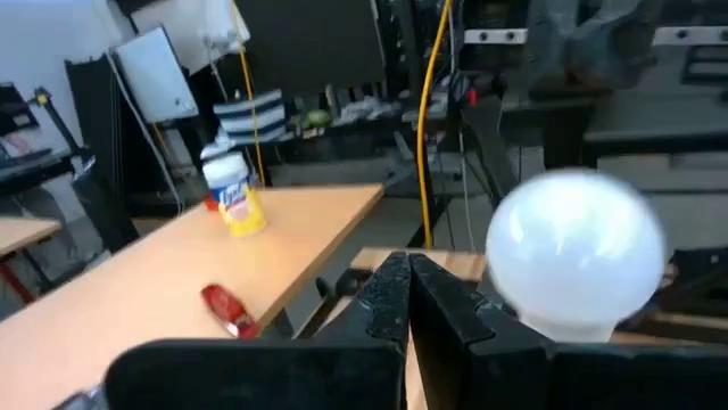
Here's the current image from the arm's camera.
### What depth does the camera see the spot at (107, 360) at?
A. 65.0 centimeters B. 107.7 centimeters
A.

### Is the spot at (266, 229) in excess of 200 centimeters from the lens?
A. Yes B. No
B.

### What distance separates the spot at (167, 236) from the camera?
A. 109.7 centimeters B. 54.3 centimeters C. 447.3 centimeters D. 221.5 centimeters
A.

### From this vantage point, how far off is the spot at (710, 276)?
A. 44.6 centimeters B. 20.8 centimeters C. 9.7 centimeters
A.

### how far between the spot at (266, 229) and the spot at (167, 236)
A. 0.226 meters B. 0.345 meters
B.

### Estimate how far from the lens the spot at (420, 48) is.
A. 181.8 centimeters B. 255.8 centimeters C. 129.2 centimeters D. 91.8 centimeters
D.

